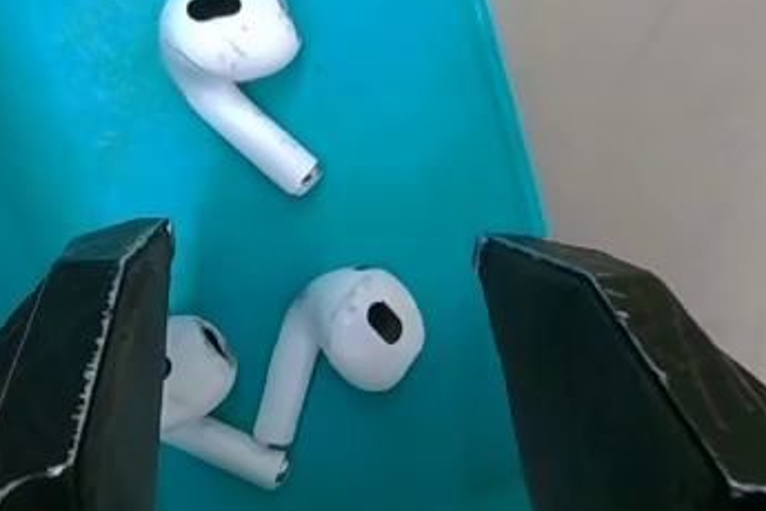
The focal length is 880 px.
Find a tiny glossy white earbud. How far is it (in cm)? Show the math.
Position in the image: (356, 314)
Opposite edges: (267, 381), (413, 300)
Size in the image = sqrt((413 - 267)^2 + (381 - 300)^2) = 167 px
True size ≈ 2.4 cm
Distance = focal length * true size / size in the image = 880 * 2.4 / 167 = 12.6 cm
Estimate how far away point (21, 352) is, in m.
0.07
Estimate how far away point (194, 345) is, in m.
0.13
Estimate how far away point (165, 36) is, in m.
0.12
